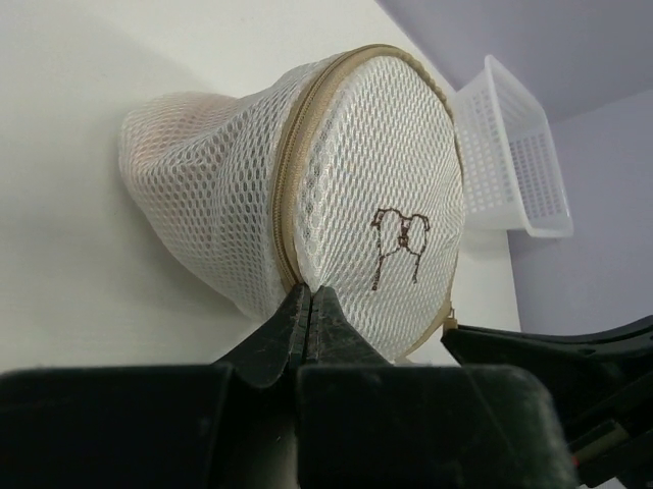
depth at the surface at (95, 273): 21.4cm
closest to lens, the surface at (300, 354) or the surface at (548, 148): The surface at (300, 354)
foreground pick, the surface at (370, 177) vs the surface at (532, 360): The surface at (370, 177)
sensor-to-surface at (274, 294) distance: 14.6cm
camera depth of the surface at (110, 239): 22.4cm
